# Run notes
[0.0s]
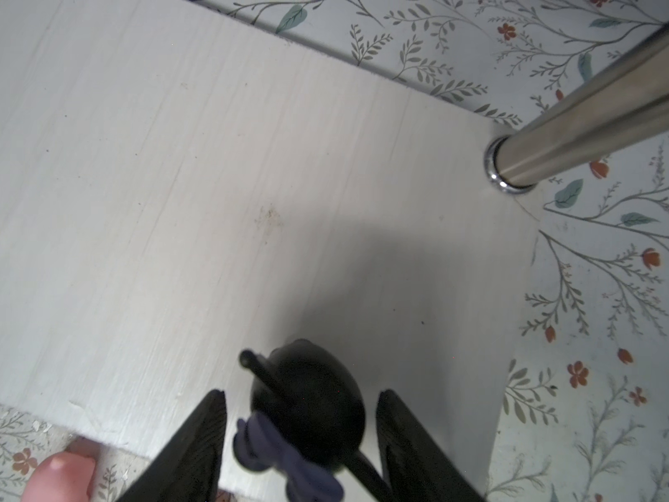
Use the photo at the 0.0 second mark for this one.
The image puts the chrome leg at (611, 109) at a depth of 4.2 in.
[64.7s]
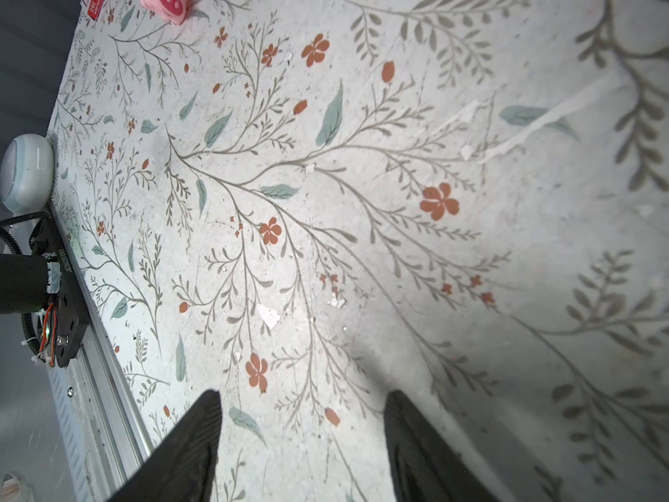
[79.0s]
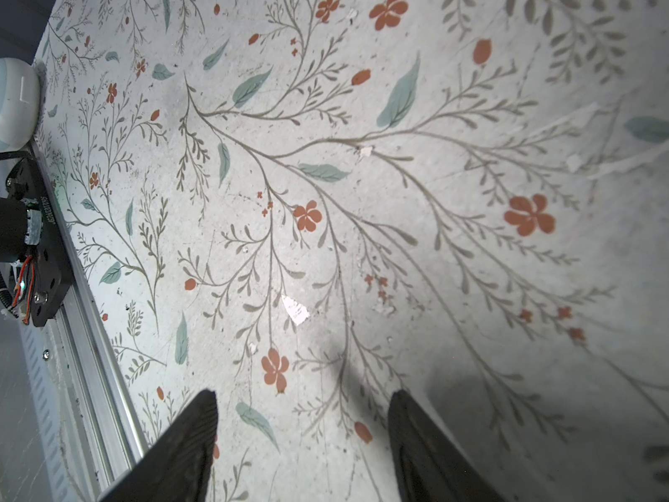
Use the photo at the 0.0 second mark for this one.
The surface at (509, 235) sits 6.0 in from the camera.
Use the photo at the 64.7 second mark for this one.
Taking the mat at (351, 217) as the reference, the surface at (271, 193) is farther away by 1.0 in.
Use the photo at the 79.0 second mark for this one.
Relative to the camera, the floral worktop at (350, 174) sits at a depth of 5.2 in.
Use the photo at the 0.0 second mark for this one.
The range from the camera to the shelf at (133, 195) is 4.8 in.
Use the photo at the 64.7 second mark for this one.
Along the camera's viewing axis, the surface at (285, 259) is 5.9 in out.
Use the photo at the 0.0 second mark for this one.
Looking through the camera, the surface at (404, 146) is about 5.8 in away.
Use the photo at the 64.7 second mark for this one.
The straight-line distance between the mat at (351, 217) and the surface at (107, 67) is 14.2 in.
